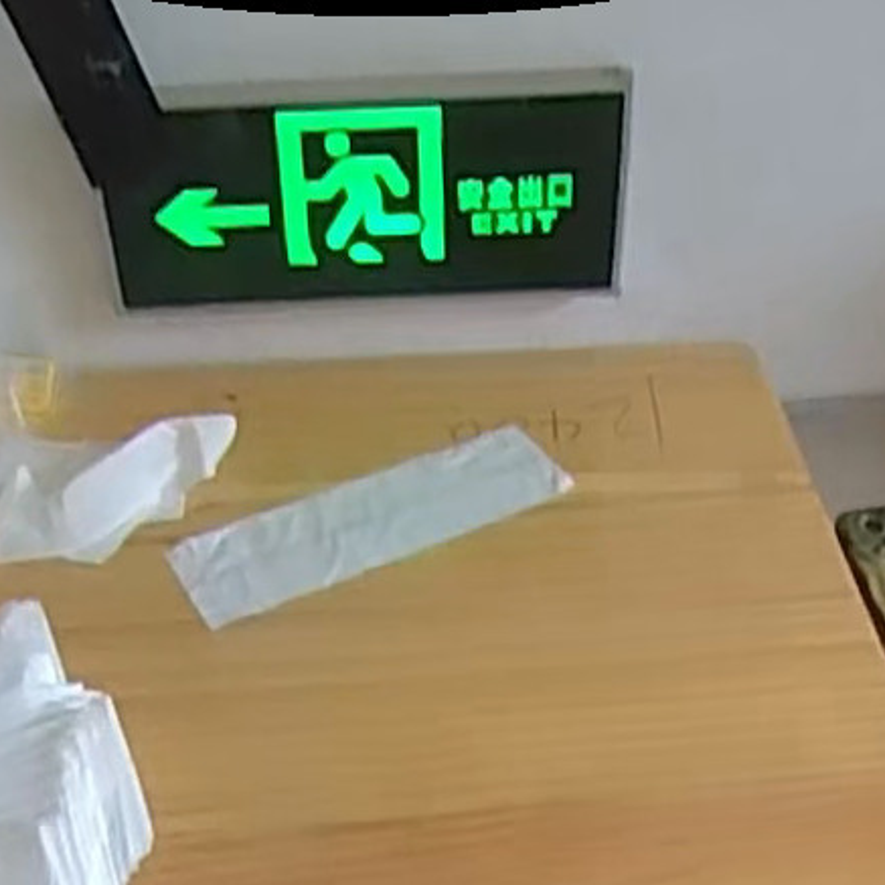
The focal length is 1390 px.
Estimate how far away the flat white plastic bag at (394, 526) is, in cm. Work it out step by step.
Edge pixels: (185, 590), (549, 455)
Physical size ≈ 23.5 cm
Size in the image = √((549 - 185)² + (590 - 455)²) = 388 px
Distance = focal length · physical size / size in the image = 1390 · 23.5 / 388 = 84.2 cm
